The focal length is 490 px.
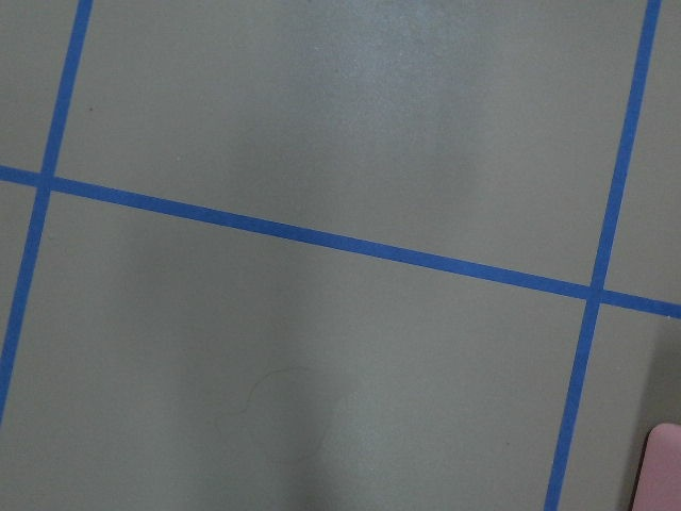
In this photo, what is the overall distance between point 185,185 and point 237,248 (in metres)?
0.058

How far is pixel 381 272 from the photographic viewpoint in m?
0.352

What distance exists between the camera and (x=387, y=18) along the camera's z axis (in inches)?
13.83

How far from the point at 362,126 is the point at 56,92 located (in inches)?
8.58

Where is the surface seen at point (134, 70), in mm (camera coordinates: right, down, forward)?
(-147, -130, 349)

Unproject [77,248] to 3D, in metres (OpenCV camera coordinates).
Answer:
(-0.187, -0.004, 0.348)

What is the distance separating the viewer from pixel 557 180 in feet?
1.157

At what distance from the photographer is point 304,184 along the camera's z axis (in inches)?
13.81

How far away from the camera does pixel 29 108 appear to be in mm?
348

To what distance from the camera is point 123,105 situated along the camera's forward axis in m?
0.349

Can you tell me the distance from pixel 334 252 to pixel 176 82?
165 millimetres

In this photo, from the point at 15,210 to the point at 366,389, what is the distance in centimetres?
28.0

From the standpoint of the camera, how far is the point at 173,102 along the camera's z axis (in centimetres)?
34.9

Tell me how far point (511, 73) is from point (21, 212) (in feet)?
1.188

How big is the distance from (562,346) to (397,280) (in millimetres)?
128

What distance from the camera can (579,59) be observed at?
1.158 feet

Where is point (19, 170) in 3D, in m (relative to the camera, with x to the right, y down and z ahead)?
(-0.228, -0.059, 0.348)

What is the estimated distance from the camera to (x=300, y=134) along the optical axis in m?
0.351
